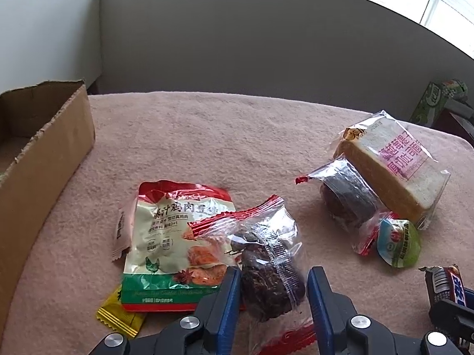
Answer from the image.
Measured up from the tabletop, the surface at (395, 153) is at 3.5 centimetres.
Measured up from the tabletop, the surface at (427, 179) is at 3.2 centimetres.
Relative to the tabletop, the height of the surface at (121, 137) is 0.0 centimetres.
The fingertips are 2.7 centimetres off the tabletop.
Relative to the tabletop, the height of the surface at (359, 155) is 2.5 centimetres.
